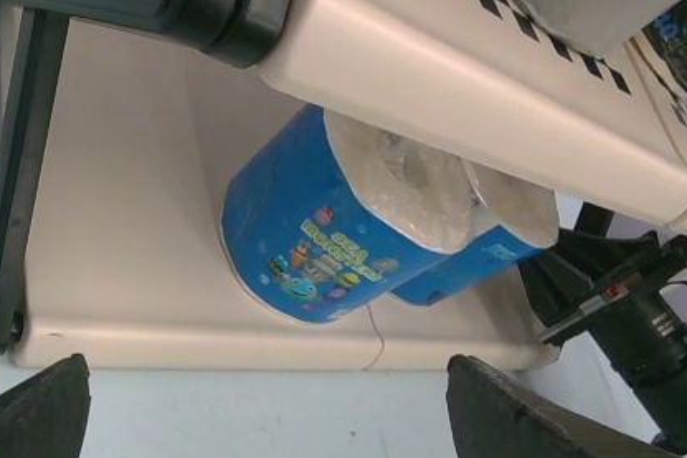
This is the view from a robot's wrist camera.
Which side of the bottom rolls located at (326, 214), left or right as the camera sees it, would you poke so that it slides closer to the bottom tier located at (136, 205)? Answer: Right
After rotating the photo 90 degrees clockwise, is the bottom rolls located at (326, 214) lower or higher than the bottom tier located at (136, 205)? Answer: Lower
